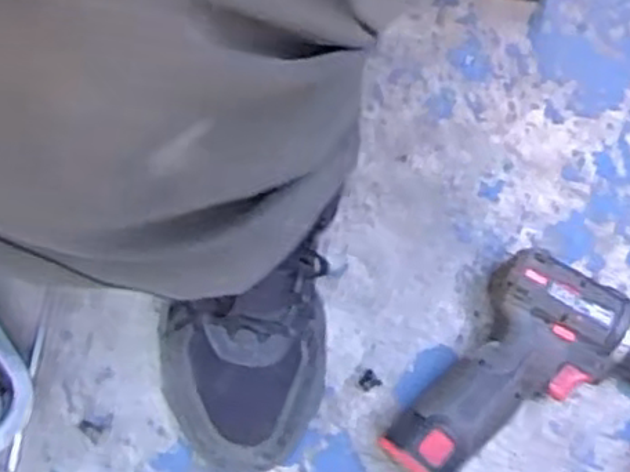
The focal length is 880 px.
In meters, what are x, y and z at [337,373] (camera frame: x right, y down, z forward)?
(0.016, 0.100, 0.639)

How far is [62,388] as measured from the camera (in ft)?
2.06

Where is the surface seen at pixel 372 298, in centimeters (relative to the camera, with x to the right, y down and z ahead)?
(4.3, 4.7, 66.3)

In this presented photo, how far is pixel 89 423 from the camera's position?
0.62 m

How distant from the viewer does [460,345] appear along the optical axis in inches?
25.62

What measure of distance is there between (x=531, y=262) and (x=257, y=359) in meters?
0.20

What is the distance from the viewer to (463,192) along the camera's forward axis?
2.267 ft

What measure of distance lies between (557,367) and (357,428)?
0.15m

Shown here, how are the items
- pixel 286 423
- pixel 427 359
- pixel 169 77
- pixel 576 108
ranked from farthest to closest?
pixel 576 108 > pixel 427 359 > pixel 286 423 > pixel 169 77

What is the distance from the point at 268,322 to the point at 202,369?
5.7cm

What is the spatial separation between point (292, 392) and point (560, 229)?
0.25 meters

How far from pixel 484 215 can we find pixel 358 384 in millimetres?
165

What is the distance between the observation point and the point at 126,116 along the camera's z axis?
0.916ft

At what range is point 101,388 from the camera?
63.0cm

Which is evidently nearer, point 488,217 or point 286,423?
point 286,423

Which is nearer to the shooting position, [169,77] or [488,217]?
[169,77]

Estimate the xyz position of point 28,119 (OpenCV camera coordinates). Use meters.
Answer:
(-0.087, -0.035, 0.263)

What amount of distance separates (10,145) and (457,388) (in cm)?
40.4

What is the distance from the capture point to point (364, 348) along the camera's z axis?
0.65 m

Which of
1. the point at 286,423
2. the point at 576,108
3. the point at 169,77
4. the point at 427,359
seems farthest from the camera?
the point at 576,108

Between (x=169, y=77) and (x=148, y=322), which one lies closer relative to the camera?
(x=169, y=77)

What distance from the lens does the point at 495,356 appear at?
602 millimetres

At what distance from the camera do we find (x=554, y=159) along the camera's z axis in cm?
70.1
